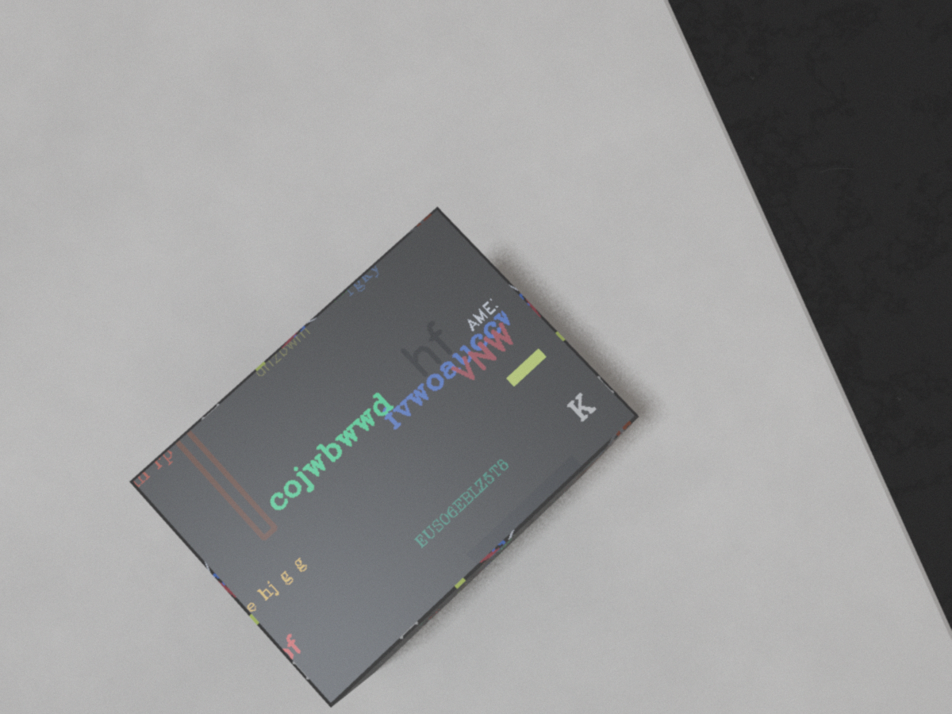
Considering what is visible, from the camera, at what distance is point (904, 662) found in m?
0.447

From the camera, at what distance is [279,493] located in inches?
11.81

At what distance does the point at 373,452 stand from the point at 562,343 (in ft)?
0.160

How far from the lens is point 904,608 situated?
450mm

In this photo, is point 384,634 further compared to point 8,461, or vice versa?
point 8,461

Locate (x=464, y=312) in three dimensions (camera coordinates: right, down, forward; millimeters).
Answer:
(-3, -10, 308)

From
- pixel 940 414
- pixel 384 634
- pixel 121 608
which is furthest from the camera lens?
pixel 940 414

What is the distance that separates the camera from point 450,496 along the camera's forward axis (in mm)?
301

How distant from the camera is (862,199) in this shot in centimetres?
121.6

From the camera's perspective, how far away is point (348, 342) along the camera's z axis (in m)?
0.306

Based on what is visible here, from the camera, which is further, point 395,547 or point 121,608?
point 121,608

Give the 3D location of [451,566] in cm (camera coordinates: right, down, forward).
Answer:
(-0.5, 4.6, 29.8)

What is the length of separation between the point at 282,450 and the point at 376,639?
0.046 metres

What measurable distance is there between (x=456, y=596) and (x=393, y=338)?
0.165 m

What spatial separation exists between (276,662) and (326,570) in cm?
16.0

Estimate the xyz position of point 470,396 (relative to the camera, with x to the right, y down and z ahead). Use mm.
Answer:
(-1, 9, 305)

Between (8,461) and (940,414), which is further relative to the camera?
(940,414)

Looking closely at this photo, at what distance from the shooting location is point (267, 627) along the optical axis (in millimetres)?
295

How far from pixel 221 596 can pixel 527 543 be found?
102 millimetres

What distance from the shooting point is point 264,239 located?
0.470m

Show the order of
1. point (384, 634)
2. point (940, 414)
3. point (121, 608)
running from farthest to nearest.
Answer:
point (940, 414) > point (121, 608) > point (384, 634)

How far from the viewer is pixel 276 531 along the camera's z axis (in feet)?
0.980

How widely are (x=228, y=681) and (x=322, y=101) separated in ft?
0.655
